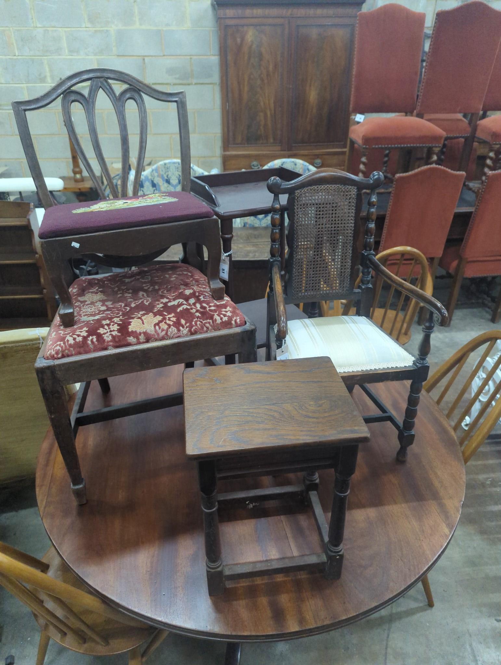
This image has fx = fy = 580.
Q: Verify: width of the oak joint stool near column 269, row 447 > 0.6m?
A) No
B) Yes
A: A
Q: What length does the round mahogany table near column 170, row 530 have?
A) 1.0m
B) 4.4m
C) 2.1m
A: A
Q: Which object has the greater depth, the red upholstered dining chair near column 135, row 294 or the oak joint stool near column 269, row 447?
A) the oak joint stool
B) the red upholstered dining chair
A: B
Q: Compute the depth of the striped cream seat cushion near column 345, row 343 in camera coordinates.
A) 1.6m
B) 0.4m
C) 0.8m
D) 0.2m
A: A
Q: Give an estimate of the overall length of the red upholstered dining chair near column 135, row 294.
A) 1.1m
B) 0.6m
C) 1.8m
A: A
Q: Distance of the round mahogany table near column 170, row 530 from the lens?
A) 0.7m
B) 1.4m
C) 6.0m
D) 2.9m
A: B
